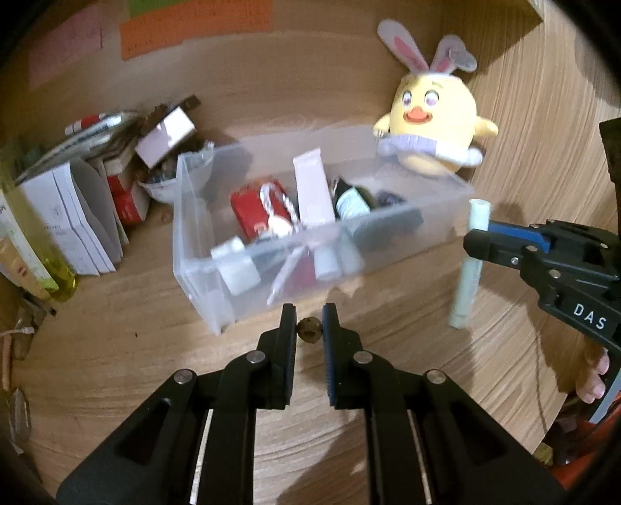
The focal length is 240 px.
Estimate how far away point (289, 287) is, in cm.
16.9
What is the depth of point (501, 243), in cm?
10.8
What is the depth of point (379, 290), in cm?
19.9
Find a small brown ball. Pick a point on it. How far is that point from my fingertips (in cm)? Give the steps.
Where the fingertips would meet: at (309, 313), depth ≈ 13.1 cm
Small brown ball: at (309, 329), depth ≈ 12.3 cm
Forward = object depth − fingertip depth = 12.3 − 13.1 = -0.8 cm
Right of the fingertips ≈ 0.0 cm
Down from the fingertips ≈ 0.7 cm
Total distance = √(forward² + right² + down²) = √((-0.8)² + 0.0² + 0.7²) = 1.1 cm
